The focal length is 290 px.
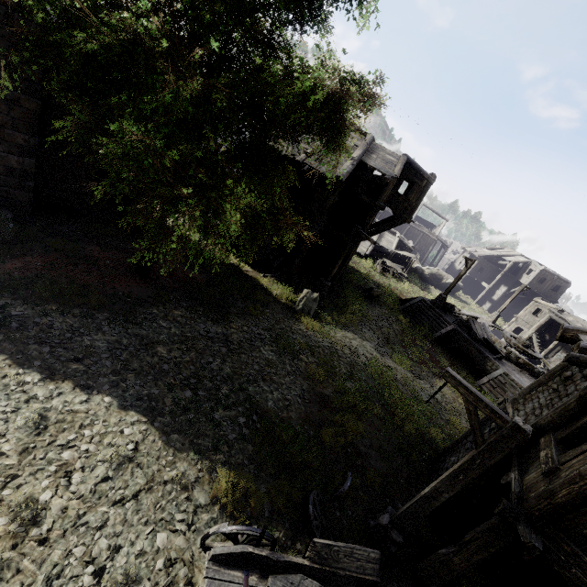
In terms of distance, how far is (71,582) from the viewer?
4.01 m

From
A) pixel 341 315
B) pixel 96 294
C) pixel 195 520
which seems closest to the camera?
pixel 195 520

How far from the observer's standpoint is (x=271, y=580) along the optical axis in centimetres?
431

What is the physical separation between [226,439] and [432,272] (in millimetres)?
39086

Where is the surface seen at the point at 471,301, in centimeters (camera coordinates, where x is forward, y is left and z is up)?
(4472, -2718, -119)

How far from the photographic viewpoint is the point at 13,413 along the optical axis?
17.9 feet

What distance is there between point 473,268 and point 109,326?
159 ft

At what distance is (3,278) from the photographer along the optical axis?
26.7 feet

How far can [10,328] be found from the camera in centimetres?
695

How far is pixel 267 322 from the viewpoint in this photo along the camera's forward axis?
1302 cm

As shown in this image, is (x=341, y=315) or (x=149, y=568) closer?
(x=149, y=568)

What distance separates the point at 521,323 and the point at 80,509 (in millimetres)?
41606

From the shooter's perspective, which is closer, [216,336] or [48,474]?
[48,474]

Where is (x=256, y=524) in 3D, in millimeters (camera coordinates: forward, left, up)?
(5797, 734, -4556)

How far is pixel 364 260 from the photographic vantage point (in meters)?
33.0

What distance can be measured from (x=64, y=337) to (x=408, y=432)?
37.2ft

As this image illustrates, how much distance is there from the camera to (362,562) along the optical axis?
5020mm

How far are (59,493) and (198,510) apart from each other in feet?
7.55

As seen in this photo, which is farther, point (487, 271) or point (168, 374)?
point (487, 271)

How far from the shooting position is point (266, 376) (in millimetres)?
9883

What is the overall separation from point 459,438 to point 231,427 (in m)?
8.11

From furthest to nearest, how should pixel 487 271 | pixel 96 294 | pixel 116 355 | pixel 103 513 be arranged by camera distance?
pixel 487 271
pixel 96 294
pixel 116 355
pixel 103 513

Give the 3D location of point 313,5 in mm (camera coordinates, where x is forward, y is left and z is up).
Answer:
(6203, -417, 6097)
